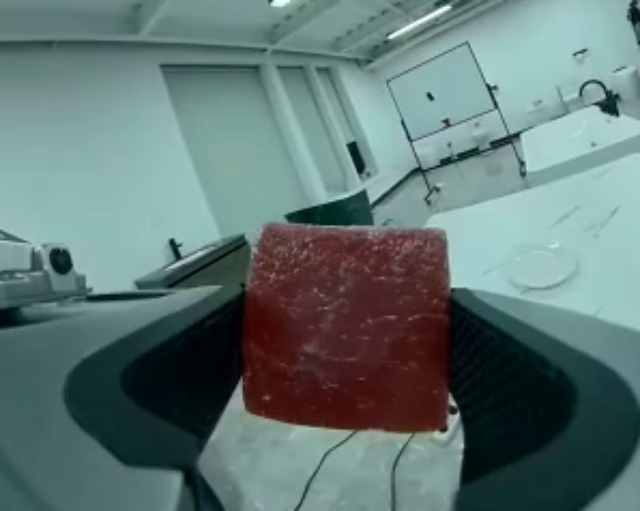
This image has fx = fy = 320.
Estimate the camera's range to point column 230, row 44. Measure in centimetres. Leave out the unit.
306.0

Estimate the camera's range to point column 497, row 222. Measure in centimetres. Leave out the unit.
83.5

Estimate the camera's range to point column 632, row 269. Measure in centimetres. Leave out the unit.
40.1

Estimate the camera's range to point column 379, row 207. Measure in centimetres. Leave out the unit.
480.9

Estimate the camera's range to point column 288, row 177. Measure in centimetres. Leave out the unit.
422.1

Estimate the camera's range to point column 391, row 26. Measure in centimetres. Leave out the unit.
386.4

